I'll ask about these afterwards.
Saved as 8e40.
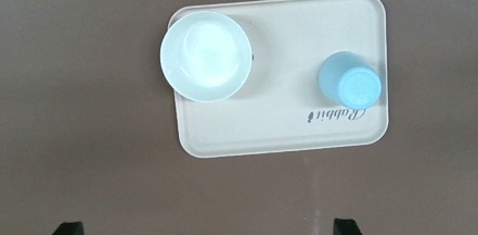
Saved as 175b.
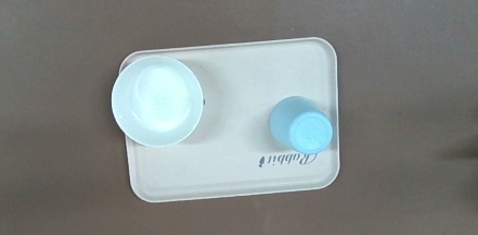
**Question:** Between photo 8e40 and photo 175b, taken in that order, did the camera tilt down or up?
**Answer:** up

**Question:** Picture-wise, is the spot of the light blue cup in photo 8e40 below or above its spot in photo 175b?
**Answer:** above

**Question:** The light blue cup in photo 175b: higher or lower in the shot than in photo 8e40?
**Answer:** lower

